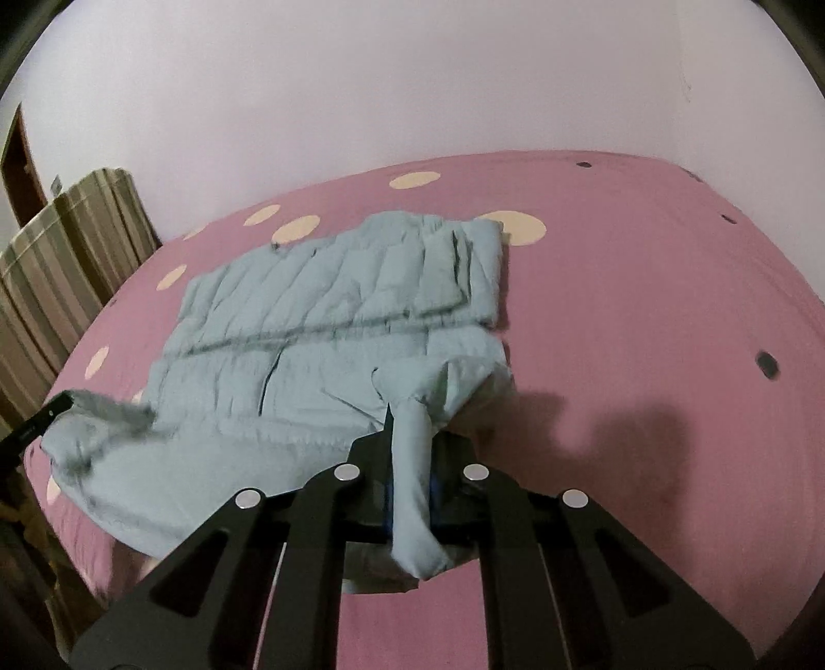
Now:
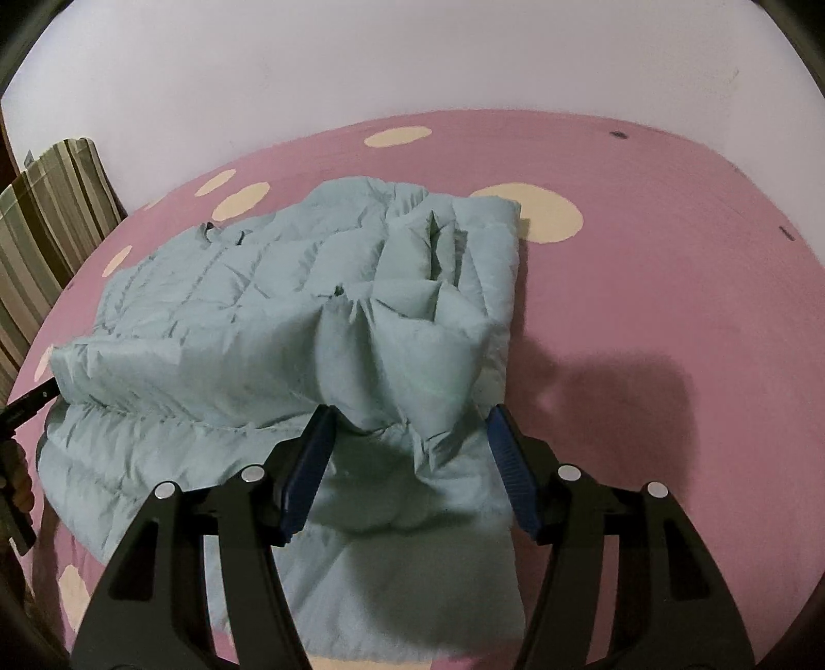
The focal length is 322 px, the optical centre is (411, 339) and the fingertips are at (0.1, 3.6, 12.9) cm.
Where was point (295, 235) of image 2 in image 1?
[358, 249]
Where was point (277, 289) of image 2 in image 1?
[363, 279]
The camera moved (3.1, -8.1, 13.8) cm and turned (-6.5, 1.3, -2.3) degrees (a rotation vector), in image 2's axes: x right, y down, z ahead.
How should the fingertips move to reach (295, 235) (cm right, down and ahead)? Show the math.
Match in image 1: (358, 249)
Lens distortion: too large to triangulate
Depth by eye ≈ 27.2 cm
Right of the camera ≈ -10.7 cm
Down from the camera ≈ -9.6 cm
Offset = (right, down, depth) - fingertips = (-10.7, -9.6, 27.2) - (0.1, 3.6, 12.9) = (-10.8, -13.2, 14.3) cm
Is that point where the fingertips would close? no
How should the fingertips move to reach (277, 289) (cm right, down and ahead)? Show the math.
Match in image 1: (363, 279)
Lens distortion: too large to triangulate
Depth by eye ≈ 21.3 cm
Right of the camera ≈ -9.5 cm
Down from the camera ≈ -3.5 cm
Offset = (right, down, depth) - fingertips = (-9.5, -3.5, 21.3) - (0.1, 3.6, 12.9) = (-9.6, -7.1, 8.4) cm
Is that point where the fingertips would close? no
